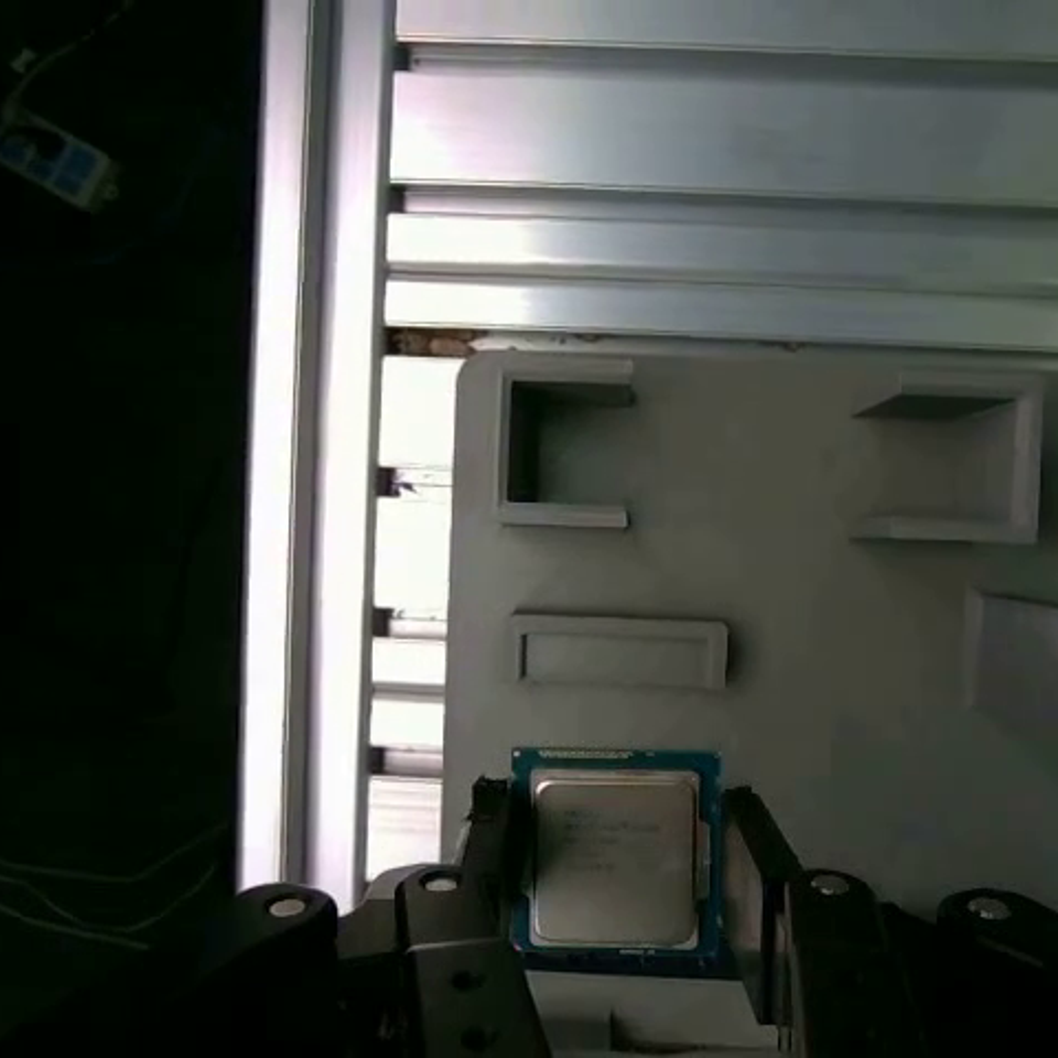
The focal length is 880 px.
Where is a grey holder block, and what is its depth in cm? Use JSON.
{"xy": [959, 435], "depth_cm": 23.0}
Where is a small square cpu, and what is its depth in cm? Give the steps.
Pixel: (624, 821)
Endpoints: (615, 970), (618, 752)
Apparent span = sqrt((618 - 615)**2 + (970 - 752)**2) = 218 px
Real span ~ 3.8 cm
Depth = focal length * real span / apparent span = 880 * 3.8 / 218 = 15.3 cm
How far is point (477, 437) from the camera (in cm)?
24.0
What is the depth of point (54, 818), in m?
1.12
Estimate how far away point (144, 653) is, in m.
1.11
